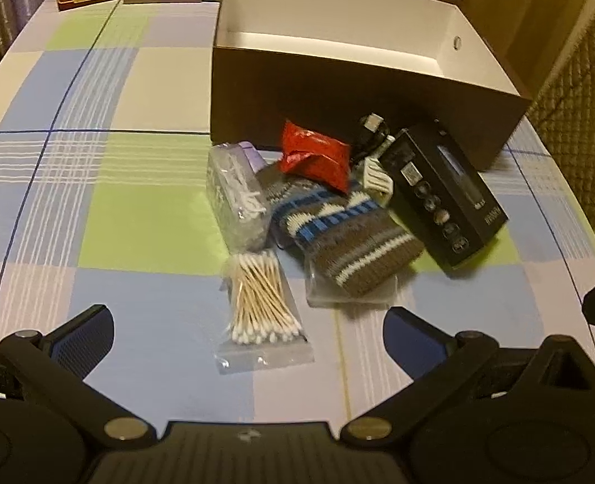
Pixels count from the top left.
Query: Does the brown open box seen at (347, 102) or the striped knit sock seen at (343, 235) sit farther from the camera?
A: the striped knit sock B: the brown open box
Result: B: the brown open box
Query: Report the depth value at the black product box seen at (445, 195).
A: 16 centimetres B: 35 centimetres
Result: B: 35 centimetres
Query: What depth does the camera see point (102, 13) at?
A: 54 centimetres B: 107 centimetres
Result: A: 54 centimetres
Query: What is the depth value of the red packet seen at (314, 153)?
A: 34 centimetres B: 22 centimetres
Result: A: 34 centimetres
